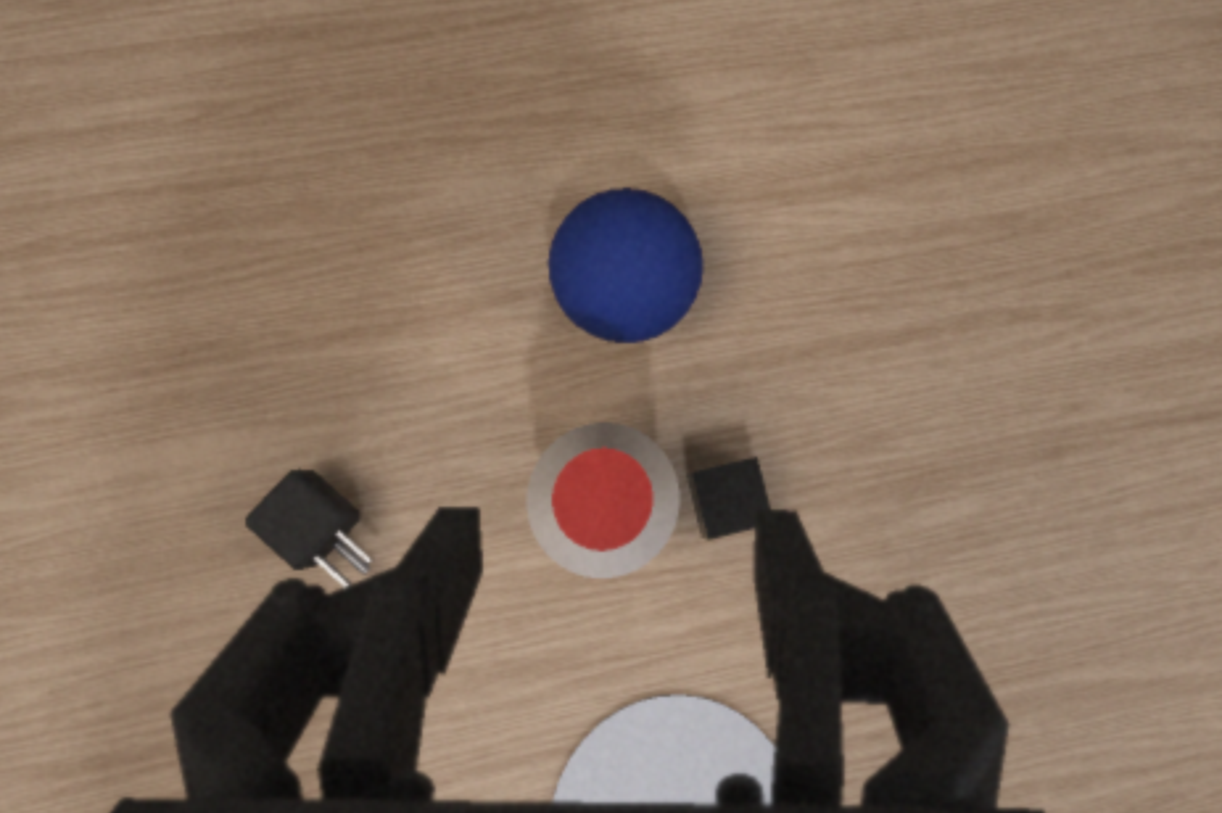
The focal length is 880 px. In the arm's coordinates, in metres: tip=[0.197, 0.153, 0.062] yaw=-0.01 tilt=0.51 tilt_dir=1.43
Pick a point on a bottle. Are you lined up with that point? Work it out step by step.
Bottle: pixel (603, 500)
Where the gripper would land: (614, 524)
Error right in the picture ≈ -0.004 m
Error up in the picture ≈ 0.007 m
Picture right, in the arm's axes = (cos(yaw), sin(yaw)) = (cos(-0.01), sin(-0.01)) = (1.000, -0.010)
Picture up, in the arm's axes = (-sin(yaw), cos(yaw)) = (0.010, 1.000)
Move = error right · picture right + error up · picture up = -0.004 · (1.000, -0.010) + 0.007 · (0.010, 1.000) = (-0.004, 0.007) m
Goal = tip + move = (0.197, 0.153) + (-0.004, 0.007) = (0.193, 0.160) m
Length of the move = √((-0.004)² + 0.007²) = 0.008 m
Lined up (within 0.02 m)? 0.008 < 0.02, so yes
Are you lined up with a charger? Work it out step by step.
Charger: pixel (310, 523)
Where the gripper would land: (614, 524)
Error right in the picture ≈ -0.122 m
Error up in the picture ≈ -0.004 m
Picture right, in the arm's axes = (cos(yaw), sin(yaw)) = (cos(-0.01), sin(-0.01)) = (1.000, -0.010)
Picture up, in the arm's axes = (-sin(yaw), cos(yaw)) = (0.010, 1.000)
Move = error right · picture right + error up · picture up = -0.122 · (1.000, -0.010) + (-0.004) · (0.010, 1.000) = (-0.122, -0.003) m
Goal = tip + move = (0.197, 0.153) + (-0.122, -0.003) = (0.075, 0.150) m
Length of the move = √((-0.122)² + (-0.003)²) = 0.122 m
Lined up (within 0.02 m)? 0.122 ≥ 0.02, so no
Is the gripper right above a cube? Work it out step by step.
Cube: pixel (727, 497)
Where the gripper would land: (614, 524)
Error right in the picture ≈ 0.047 m
Error up in the picture ≈ 0.008 m
Picture right, in the arm's axes = (cos(yaw), sin(yaw)) = (cos(-0.01), sin(-0.01)) = (1.000, -0.010)
Picture up, in the arm's axes = (-sin(yaw), cos(yaw)) = (0.010, 1.000)
Move = error right · picture right + error up · picture up = 0.047 · (1.000, -0.010) + 0.008 · (0.010, 1.000) = (0.047, 0.008) m
Goal = tip + move = (0.197, 0.153) + (0.047, 0.008) = (0.244, 0.161) m
Length of the move = √(0.047² + 0.008²) = 0.048 m
Lined up (within 0.02 m)? 0.048 ≥ 0.02, so no
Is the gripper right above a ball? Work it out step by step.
Ball: pixel (626, 265)
Where the gripper would land: (614, 524)
Error right in the picture ≈ 0.003 m
Error up in the picture ≈ 0.097 m
Picture right, in the arm's axes = (cos(yaw), sin(yaw)) = (cos(-0.01), sin(-0.01)) = (1.000, -0.010)
Picture up, in the arm's axes = (-sin(yaw), cos(yaw)) = (0.010, 1.000)
Move = error right · picture right + error up · picture up = 0.003 · (1.000, -0.010) + 0.097 · (0.010, 1.000) = (0.004, 0.097) m
Goal = tip + move = (0.197, 0.153) + (0.004, 0.097) = (0.201, 0.250) m
Length of the move = √(0.004² + 0.097²) = 0.097 m
Lined up (within 0.02 m)? 0.097 ≥ 0.02, so no
